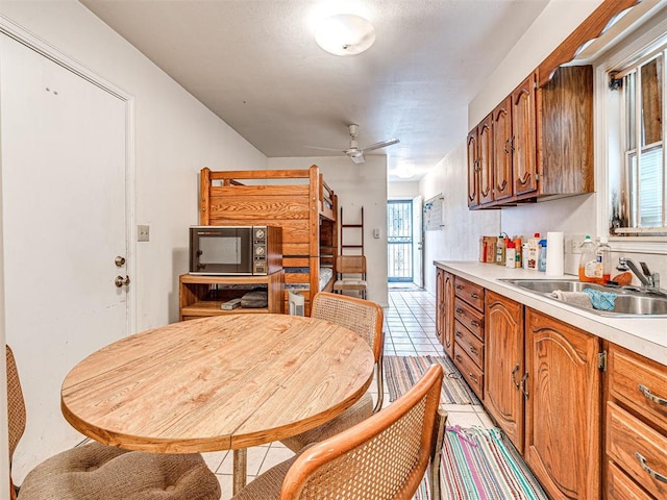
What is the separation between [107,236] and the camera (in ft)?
6.41

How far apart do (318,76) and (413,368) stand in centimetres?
252

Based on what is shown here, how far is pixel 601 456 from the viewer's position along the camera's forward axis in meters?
1.03

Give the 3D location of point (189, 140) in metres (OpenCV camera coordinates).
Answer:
(-1.27, -0.97, 2.89)

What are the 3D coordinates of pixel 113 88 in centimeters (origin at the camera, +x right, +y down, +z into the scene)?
(-134, -99, 200)

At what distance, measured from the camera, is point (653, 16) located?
1425 mm

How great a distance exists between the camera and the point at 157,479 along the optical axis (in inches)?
34.6

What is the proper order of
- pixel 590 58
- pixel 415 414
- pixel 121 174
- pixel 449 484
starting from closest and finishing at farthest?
pixel 415 414 < pixel 449 484 < pixel 590 58 < pixel 121 174

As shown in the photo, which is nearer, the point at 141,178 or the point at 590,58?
the point at 590,58

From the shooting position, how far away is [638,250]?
1.52 meters

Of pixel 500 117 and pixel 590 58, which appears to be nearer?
pixel 590 58

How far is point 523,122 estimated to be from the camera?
199cm

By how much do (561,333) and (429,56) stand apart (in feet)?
6.79

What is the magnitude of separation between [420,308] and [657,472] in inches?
168

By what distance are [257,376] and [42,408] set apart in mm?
1444

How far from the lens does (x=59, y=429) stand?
169 cm

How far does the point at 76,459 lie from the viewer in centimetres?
94

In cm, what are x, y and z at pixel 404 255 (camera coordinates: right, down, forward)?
(169, 14, 775)

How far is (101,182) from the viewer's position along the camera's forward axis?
6.26 feet

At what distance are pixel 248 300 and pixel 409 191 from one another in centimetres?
587

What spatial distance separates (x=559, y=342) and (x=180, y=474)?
133 cm

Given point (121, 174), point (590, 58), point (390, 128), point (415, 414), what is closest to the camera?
point (415, 414)

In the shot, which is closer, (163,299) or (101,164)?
(101,164)
